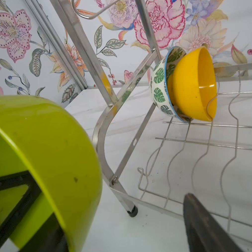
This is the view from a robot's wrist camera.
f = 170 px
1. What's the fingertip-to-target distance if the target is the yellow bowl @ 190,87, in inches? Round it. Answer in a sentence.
Distance from the claw tips to the yellow bowl @ 190,87 is estimated at 7 in.
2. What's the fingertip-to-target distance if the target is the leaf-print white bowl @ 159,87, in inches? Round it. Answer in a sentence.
Distance from the claw tips to the leaf-print white bowl @ 159,87 is estimated at 7 in.
